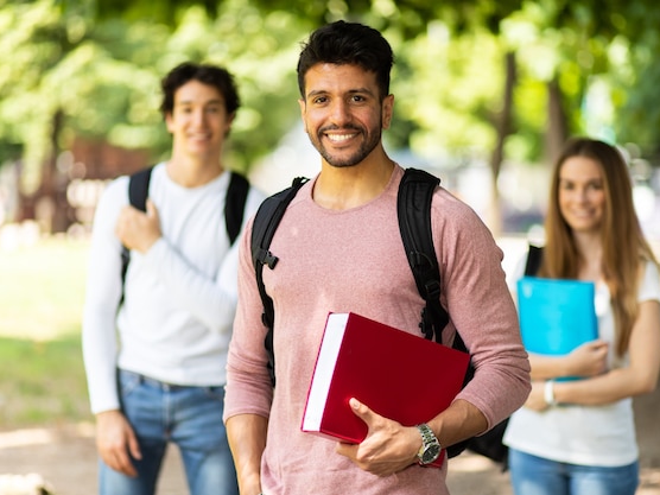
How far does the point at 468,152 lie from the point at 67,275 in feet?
115

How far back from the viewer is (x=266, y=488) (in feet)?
9.49

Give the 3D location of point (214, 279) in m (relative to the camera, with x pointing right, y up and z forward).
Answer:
(-0.39, -0.11, 4.11)

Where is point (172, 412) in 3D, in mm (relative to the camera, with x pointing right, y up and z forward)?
(-529, -555, 4084)

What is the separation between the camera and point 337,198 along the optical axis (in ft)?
9.34

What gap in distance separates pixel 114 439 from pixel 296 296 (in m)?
1.46

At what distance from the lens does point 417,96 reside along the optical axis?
4971cm

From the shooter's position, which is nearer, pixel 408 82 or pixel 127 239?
pixel 127 239

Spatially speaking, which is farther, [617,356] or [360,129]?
[617,356]

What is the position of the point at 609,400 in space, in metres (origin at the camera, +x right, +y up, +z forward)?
(0.95, -0.52, 4.13)

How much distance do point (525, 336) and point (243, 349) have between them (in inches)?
59.6

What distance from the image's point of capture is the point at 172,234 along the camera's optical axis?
413cm

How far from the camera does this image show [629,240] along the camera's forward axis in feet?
14.2

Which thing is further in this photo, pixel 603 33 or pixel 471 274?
pixel 603 33

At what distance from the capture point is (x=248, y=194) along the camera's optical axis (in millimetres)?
4212

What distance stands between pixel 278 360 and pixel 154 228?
1251 millimetres

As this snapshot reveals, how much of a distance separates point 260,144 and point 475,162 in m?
19.1

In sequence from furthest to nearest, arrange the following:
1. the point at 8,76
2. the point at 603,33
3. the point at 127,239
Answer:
the point at 8,76 > the point at 603,33 > the point at 127,239

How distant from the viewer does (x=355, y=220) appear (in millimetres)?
2760

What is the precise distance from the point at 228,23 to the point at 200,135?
35382 millimetres

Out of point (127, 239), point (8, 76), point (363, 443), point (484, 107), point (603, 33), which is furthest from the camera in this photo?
point (484, 107)

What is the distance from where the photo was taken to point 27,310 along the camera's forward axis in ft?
64.5

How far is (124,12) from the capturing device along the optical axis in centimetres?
954
